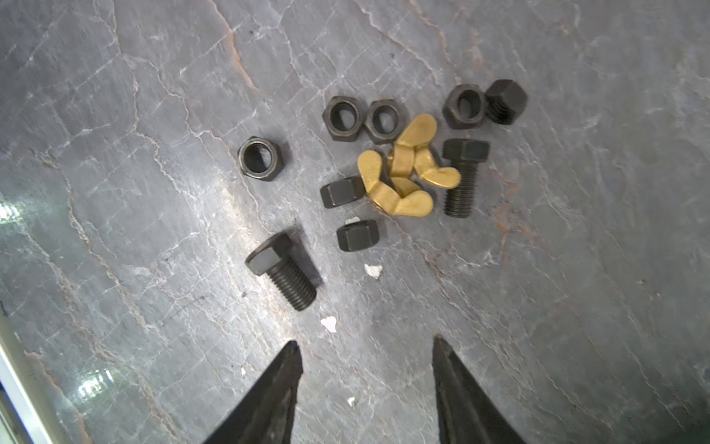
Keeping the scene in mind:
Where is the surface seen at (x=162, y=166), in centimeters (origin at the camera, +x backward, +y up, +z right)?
(-14.3, 2.6, -11.3)

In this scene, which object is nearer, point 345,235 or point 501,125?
point 345,235

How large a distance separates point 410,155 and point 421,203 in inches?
1.01

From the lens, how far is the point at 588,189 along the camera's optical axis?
0.524 ft

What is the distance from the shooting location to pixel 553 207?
15.9 centimetres

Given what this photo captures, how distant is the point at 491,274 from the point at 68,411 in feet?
0.879

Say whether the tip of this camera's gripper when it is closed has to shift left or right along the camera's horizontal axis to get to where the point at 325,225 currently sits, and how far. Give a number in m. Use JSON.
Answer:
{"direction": "left", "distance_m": 0.026}

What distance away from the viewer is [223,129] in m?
0.144

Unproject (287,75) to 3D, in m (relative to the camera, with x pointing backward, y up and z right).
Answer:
(-0.144, 0.075, -0.042)

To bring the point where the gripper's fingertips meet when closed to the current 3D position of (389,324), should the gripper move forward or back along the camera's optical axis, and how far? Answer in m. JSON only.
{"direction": "forward", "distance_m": 0.064}

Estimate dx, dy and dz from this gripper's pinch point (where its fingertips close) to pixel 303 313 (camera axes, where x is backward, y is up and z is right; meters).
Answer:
(-0.060, -0.005, -0.040)

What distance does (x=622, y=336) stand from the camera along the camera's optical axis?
169mm

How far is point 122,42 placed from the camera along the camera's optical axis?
0.450ft

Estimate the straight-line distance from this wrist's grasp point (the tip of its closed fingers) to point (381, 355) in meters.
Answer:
0.073

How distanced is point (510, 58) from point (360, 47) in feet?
0.298

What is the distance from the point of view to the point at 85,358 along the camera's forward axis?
0.148 meters

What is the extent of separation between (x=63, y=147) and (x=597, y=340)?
0.346 metres

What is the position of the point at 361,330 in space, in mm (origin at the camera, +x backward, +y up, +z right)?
(-157, -67, 2)

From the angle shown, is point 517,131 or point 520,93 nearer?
point 520,93

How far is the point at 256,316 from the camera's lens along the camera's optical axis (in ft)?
0.500

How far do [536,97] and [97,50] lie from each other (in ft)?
0.831

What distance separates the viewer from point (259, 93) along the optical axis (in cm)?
14.4

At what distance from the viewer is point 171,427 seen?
0.154 m

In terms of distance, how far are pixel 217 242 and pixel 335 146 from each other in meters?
0.088
